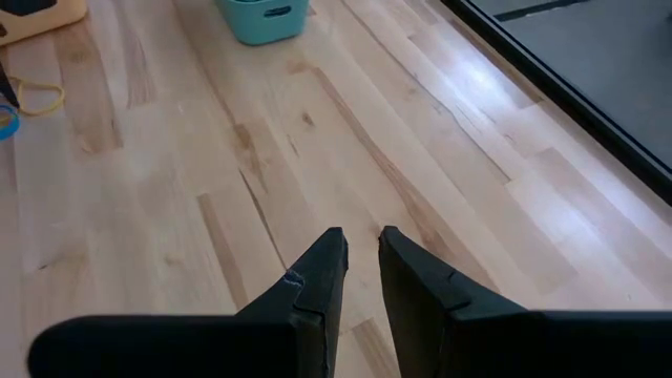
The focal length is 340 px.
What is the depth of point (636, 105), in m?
1.707
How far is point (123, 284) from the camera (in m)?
0.253
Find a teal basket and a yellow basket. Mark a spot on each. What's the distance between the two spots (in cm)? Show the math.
Teal basket: at (265, 21), depth ≈ 37.8 cm
Yellow basket: at (19, 26), depth ≈ 37.0 cm
Difference in the image plane ≈ 26.7 cm
Depth difference = 37.8 - 37.0 = 0.8 cm
Straight-line distance = sqrt(difference in the image plane^2 + depth difference^2) = sqrt(26.7^2 + 0.8^2) = 26.7 cm
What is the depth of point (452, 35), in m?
0.450
